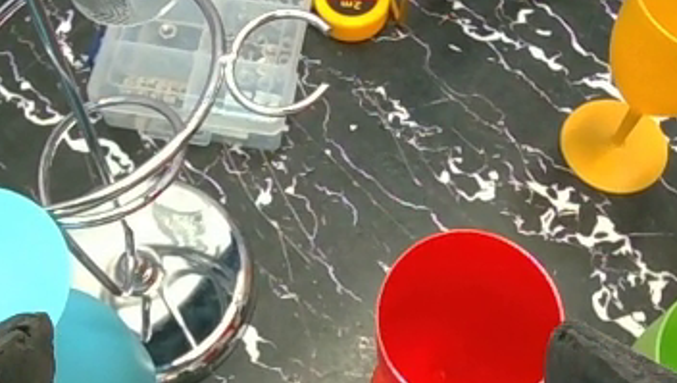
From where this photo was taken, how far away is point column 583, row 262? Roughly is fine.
About 56 centimeters

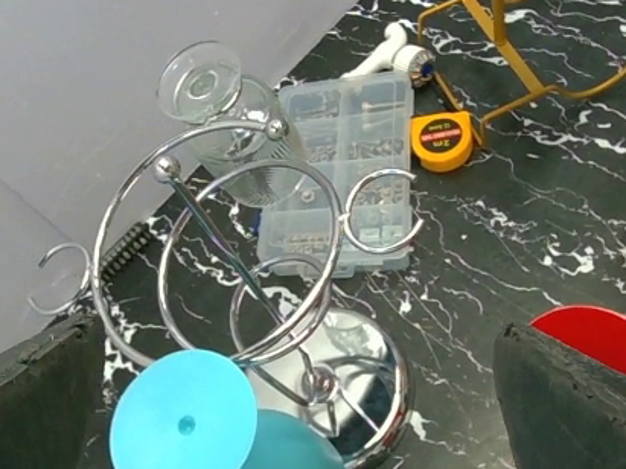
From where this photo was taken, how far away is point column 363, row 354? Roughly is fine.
About 54 centimeters

